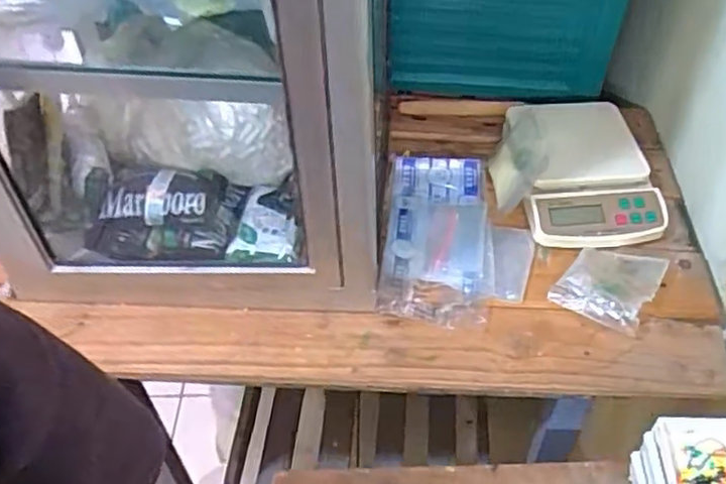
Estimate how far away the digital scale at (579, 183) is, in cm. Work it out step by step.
Edges: (488, 172), (651, 172)
Physical size: about 19.5 cm
Apparent size = 651 - 488 = 163 px
Focal length: about 680 px
Distance = focal length * physical size / apparent size = 680 * 19.5 / 163 = 81.3 cm
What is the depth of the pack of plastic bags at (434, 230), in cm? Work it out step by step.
Edges: (435, 156), (435, 322)
Physical size: about 18.7 cm
Apparent size = 322 - 156 = 166 px
Distance = focal length * physical size / apparent size = 680 * 18.7 / 166 = 76.6 cm
